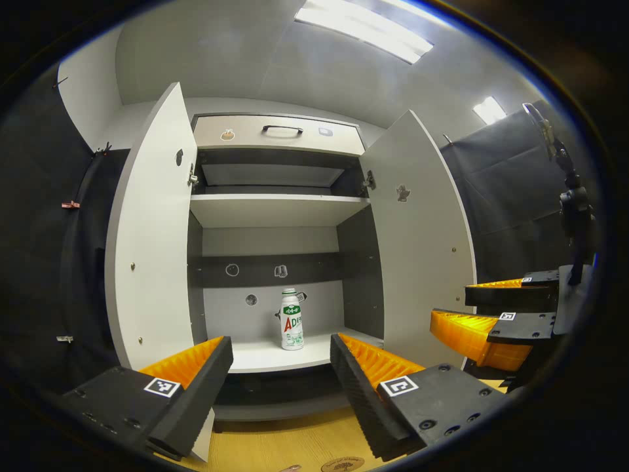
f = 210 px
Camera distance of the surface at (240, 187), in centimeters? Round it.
It's 73 cm away.
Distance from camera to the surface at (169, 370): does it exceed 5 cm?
Yes
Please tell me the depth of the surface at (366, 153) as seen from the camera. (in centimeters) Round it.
57 cm from the camera.
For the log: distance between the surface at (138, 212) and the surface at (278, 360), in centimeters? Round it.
My estimate is 47 cm.
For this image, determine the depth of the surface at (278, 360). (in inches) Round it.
Close to 17 in.
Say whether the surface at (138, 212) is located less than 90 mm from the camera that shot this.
No
